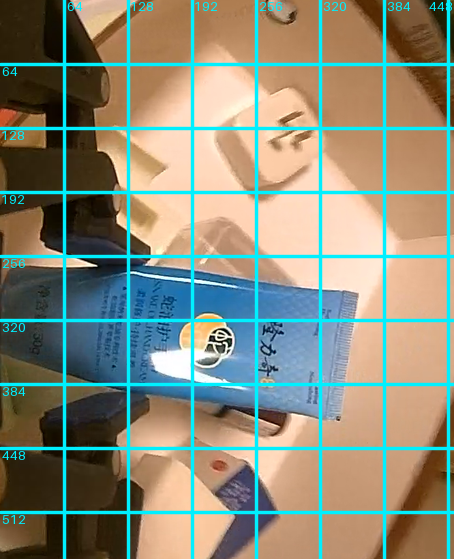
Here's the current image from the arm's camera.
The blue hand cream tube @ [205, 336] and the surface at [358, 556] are 16.4 centimeters apart.
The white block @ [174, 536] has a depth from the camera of 15.8 centimeters.
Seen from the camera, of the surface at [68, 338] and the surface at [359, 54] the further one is the surface at [359, 54].
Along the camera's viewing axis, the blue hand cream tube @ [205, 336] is 14.3 centimeters out.
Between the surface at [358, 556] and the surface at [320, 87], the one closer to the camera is the surface at [358, 556].
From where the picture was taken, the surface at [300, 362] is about 14.7 centimeters away.
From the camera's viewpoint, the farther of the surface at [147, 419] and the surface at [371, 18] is the surface at [147, 419].
